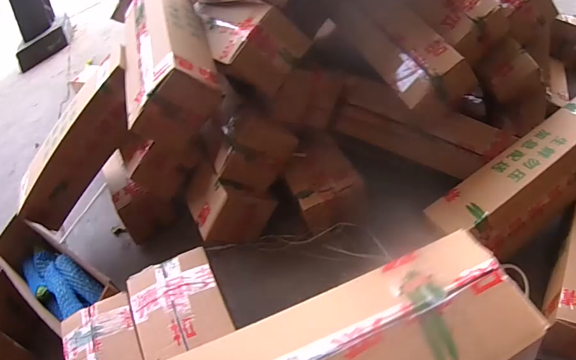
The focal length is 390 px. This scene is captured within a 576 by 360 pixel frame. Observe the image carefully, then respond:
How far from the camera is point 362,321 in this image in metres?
0.319

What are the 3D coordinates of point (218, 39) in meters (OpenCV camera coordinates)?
(-0.165, -0.310, 0.825)

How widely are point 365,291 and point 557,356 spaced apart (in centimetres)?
55.4

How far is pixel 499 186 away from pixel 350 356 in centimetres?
57.0

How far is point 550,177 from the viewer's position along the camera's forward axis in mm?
661

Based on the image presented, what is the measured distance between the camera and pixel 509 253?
0.695 m

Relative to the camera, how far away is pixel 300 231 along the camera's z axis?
0.913 m

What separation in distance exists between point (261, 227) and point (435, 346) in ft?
2.161

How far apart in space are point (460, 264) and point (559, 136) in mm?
584

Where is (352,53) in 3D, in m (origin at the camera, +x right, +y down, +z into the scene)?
(0.159, -0.338, 0.995)

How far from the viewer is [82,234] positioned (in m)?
1.067

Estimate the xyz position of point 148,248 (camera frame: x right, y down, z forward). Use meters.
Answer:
(-0.379, 0.170, 0.988)

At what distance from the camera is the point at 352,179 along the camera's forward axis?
86.7cm

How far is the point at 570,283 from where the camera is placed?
58.3 cm

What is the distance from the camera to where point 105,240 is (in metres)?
1.037

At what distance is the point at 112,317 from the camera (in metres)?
0.569
